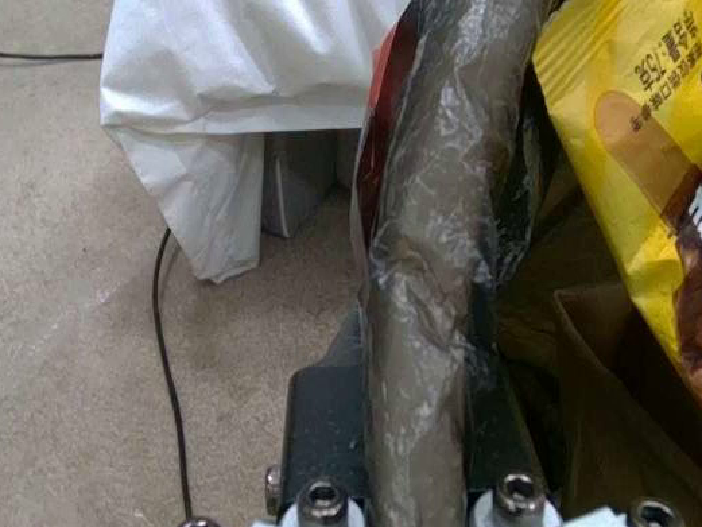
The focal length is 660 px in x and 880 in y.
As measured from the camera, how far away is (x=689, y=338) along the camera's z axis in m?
0.147

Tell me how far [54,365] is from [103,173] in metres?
0.238

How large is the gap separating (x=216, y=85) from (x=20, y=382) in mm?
294

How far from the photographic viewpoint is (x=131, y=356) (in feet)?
1.864

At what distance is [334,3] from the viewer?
0.390 m

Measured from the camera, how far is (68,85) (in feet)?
2.881

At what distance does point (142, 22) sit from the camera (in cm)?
39.8

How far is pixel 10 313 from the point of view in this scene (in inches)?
23.87

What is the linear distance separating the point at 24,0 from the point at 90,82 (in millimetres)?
302

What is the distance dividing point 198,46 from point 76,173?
0.415m

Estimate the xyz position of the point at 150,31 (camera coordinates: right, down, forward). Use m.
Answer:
(-0.121, -0.105, 0.398)

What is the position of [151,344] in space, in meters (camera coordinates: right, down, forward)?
(-0.177, 0.054, 0.579)

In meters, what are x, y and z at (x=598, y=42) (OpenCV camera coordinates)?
(0.050, -0.034, 0.136)

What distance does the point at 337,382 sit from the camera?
12.6 cm

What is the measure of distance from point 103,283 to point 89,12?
1.815ft

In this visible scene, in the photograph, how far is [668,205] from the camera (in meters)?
0.142

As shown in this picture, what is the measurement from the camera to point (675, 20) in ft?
0.449
